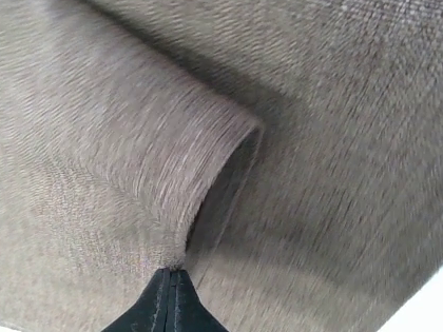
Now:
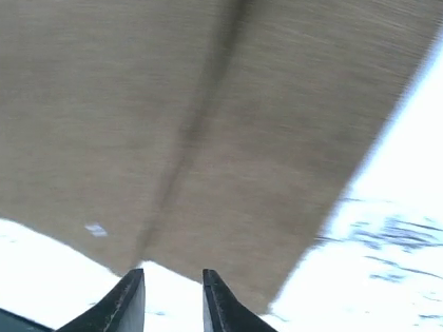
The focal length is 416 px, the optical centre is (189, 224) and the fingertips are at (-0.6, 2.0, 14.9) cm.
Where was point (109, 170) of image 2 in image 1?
[108, 306]
